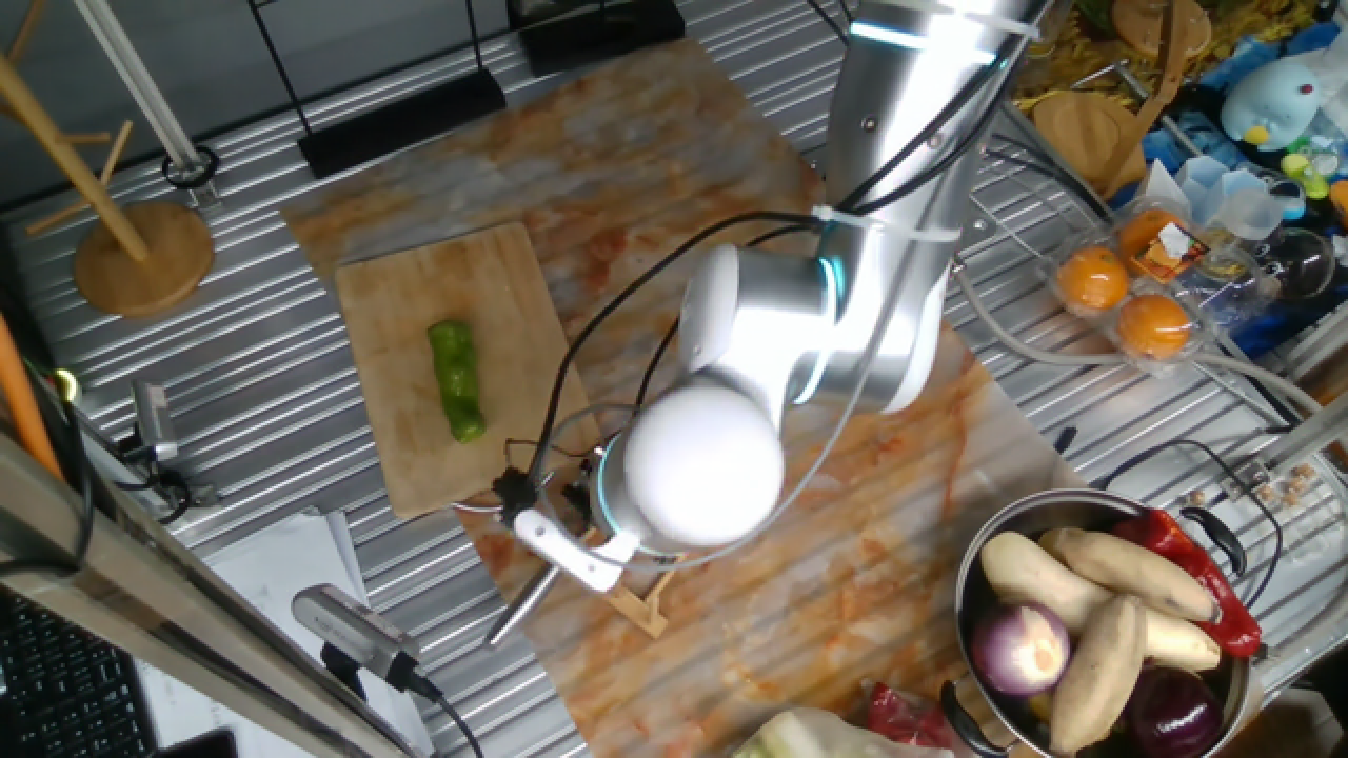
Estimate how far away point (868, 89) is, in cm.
56.9
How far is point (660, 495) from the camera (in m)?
0.515
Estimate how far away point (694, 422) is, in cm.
52.2
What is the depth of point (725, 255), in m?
0.613
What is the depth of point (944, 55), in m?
0.547
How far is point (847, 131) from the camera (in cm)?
58.6
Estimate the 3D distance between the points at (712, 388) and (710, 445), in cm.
3.3
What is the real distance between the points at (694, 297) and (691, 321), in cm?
1.6
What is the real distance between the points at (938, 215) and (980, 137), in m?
0.051
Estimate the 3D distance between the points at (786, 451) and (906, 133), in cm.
19.9
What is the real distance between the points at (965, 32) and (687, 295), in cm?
21.9
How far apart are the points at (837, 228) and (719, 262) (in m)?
0.082
